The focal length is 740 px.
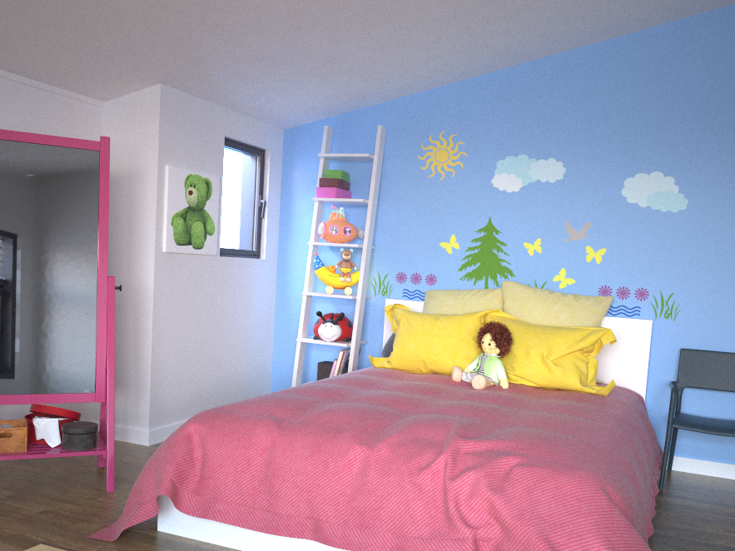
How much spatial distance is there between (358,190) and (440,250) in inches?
26.2

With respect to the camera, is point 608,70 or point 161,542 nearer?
point 161,542

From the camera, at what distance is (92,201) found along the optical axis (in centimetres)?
321

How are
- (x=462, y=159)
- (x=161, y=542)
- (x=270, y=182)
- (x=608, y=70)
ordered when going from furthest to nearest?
(x=270, y=182)
(x=462, y=159)
(x=608, y=70)
(x=161, y=542)

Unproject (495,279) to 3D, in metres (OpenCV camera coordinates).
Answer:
(0.75, 0.02, 4.32)

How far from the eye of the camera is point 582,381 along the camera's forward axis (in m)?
3.46

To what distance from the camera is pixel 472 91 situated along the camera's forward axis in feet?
14.4

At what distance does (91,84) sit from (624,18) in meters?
2.67

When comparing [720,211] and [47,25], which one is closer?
[47,25]

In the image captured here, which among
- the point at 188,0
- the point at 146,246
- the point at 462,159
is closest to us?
the point at 188,0

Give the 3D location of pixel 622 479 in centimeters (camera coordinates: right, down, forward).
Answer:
(84, 67, 236)

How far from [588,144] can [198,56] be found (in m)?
2.11

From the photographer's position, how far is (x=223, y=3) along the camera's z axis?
3.05 m

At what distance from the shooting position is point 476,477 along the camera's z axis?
7.09 feet

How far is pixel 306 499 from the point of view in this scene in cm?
234

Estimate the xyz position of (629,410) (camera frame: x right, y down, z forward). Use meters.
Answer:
(1.21, 0.62, 3.34)

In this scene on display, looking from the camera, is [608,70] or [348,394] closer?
[348,394]

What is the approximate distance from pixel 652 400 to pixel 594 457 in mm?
1802

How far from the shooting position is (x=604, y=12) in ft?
12.1

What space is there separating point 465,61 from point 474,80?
0.30 m

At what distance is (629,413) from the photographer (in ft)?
10.8

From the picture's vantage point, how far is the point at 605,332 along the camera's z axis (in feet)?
11.5

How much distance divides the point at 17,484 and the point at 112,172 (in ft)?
5.39
